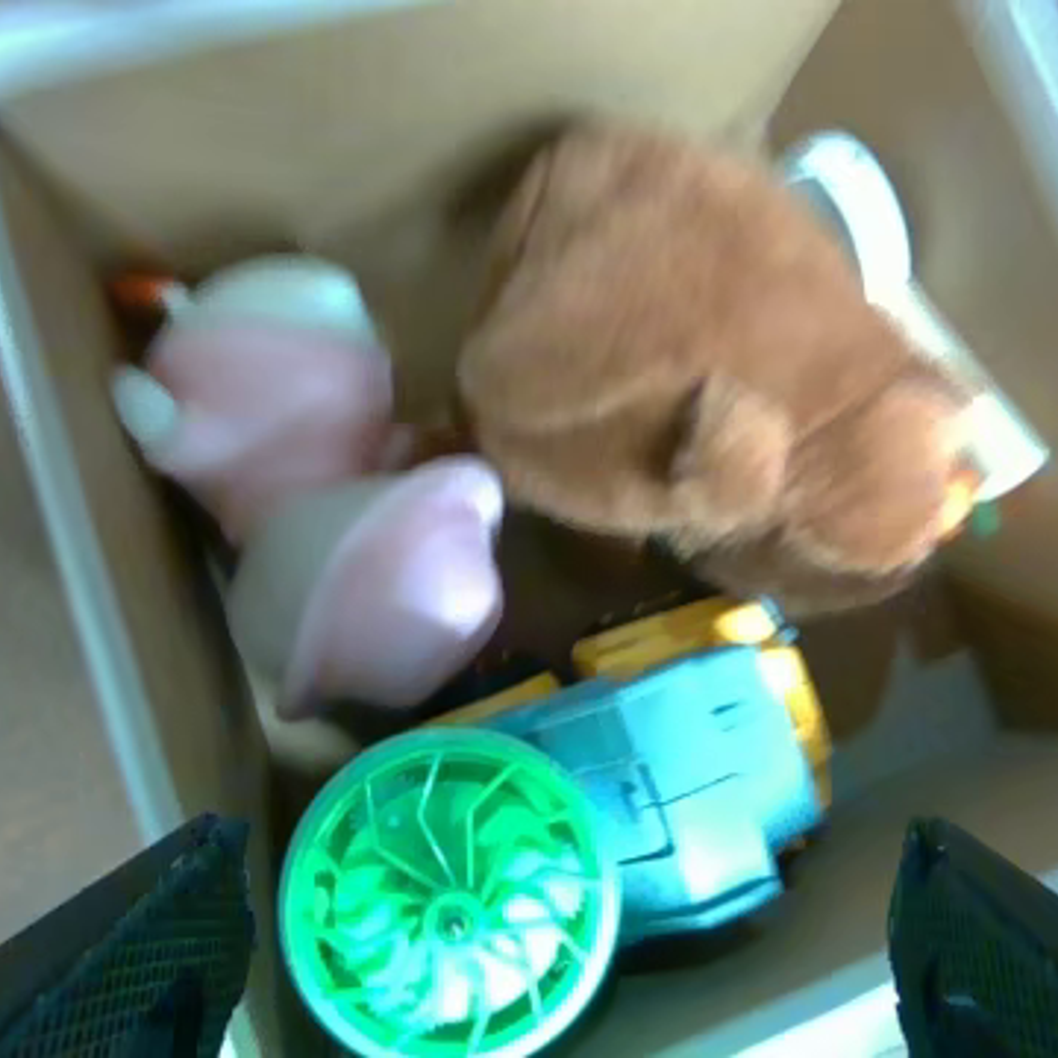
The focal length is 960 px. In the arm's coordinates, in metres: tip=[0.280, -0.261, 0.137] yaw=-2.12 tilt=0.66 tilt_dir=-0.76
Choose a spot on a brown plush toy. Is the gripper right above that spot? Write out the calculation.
Brown plush toy: at (709, 409)
Spot straight below the gripper: (494, 813)
Error right in the picture ≈ 0.038 m
Error up in the picture ≈ 0.069 m
Picture right, in the arm's axes = (cos(yaw), sin(yaw)) = (cos(-2.12), sin(-2.12)) = (-0.522, -0.853)
Picture up, in the arm's axes = (-sin(yaw), cos(yaw)) = (0.853, -0.522)
Move = error right × picture right + error up × picture up = 0.038 × (-0.522, -0.853) + 0.069 × (0.853, -0.522) = (0.039, -0.068) m
Target = tip + move = (0.280, -0.261) + (0.039, -0.068) = (0.319, -0.329) m
Length of the move = √(0.039² + (-0.068)²) = 0.078 m
Lined up (within 0.02 m)? 0.078 ≥ 0.02, so no
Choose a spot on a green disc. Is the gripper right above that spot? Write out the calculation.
Green disc: at (448, 877)
Spot straight below the gripper: (494, 813)
Error right in the picture ≈ -0.006 m
Error up in the picture ≈ -0.009 m
Picture right, in the arm's axes = (cos(yaw), sin(yaw)) = (cos(-2.12), sin(-2.12)) = (-0.522, -0.853)
Picture up, in the arm's axes = (-sin(yaw), cos(yaw)) = (0.853, -0.522)
Move = error right × picture right + error up × picture up = -0.006 × (-0.522, -0.853) + (-0.009) × (0.853, -0.522) = (-0.005, 0.010) m
Target = tip + move = (0.280, -0.261) + (-0.005, 0.010) = (0.275, -0.251) m
Length of the move = √((-0.005)² + 0.010²) = 0.011 m
Lined up (within 0.02 m)? 0.011 < 0.02, so yes
